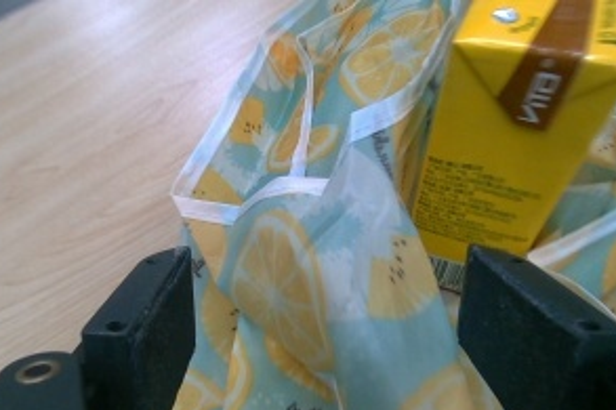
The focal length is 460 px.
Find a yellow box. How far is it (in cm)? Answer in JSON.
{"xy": [543, 64], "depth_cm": 10.6}
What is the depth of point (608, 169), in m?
0.167
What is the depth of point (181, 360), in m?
0.093
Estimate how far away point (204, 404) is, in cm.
16.4
